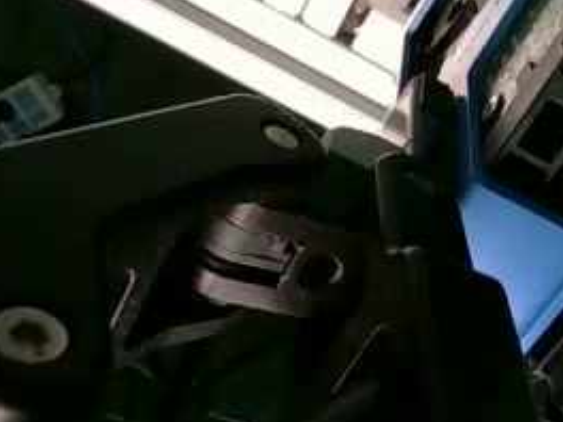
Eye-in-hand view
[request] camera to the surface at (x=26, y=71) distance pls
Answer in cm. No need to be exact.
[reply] 133 centimetres
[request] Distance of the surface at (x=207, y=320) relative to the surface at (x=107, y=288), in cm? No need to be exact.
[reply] 3 centimetres
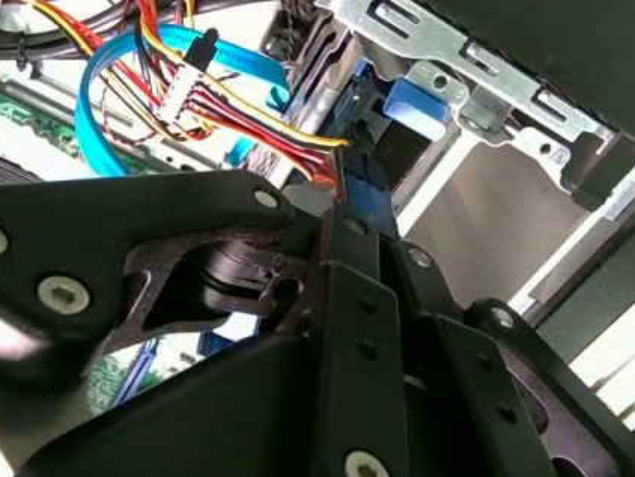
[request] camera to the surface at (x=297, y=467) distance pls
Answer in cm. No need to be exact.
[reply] 7 centimetres
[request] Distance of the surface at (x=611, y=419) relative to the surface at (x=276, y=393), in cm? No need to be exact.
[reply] 7 centimetres
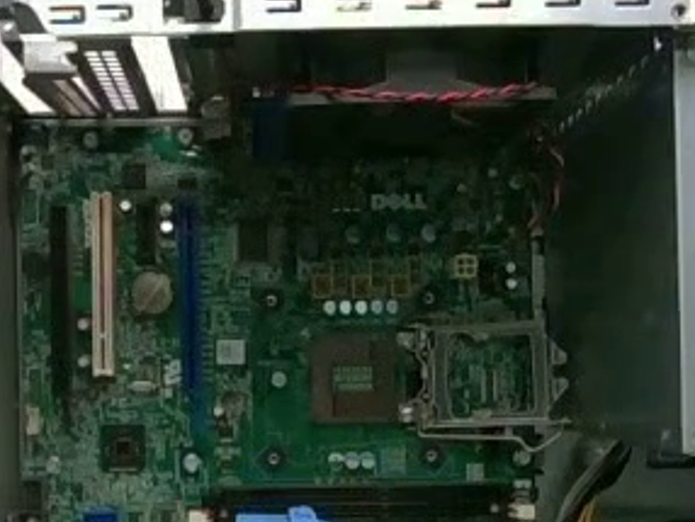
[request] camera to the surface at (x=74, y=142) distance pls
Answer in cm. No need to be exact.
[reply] 45 centimetres
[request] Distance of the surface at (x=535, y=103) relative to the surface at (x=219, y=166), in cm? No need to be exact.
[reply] 17 centimetres
